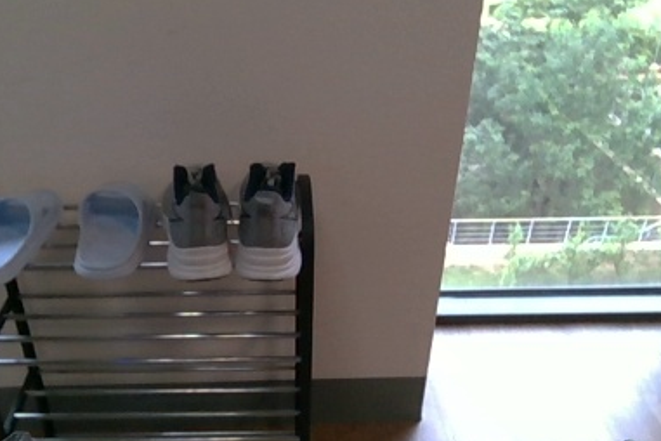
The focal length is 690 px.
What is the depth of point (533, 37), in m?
1.24
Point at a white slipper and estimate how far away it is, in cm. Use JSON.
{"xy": [11, 226], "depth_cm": 82.8}
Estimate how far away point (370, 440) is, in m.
1.15
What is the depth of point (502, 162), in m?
1.36
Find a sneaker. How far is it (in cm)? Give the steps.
Location: (195, 204)
Endpoints: (194, 168), (200, 279)
Size in pixels = sqrt((200 - 194)^2 + (279 - 168)^2) = 111 px
Real size: about 14.5 cm
Distance from the camera = focal length * real size / size in pixels = 690 * 14.5 / 111 = 90.1 cm
